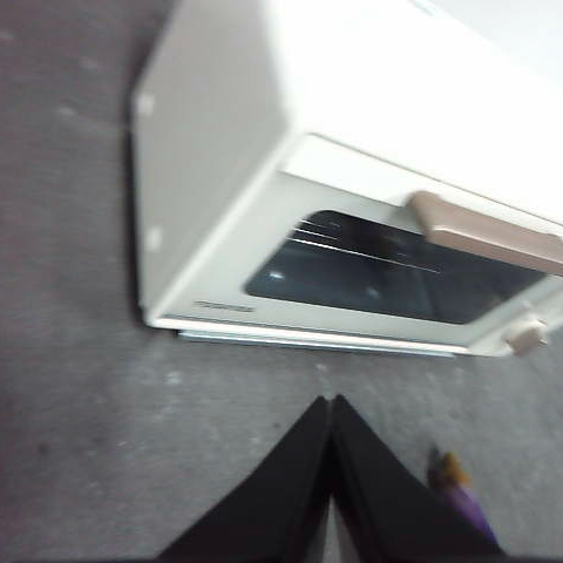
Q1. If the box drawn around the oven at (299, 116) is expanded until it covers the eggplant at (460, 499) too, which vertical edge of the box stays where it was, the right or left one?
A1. left

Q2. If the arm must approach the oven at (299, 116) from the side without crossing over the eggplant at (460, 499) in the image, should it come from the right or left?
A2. left

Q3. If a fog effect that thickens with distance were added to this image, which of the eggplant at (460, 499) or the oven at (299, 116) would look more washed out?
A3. the eggplant

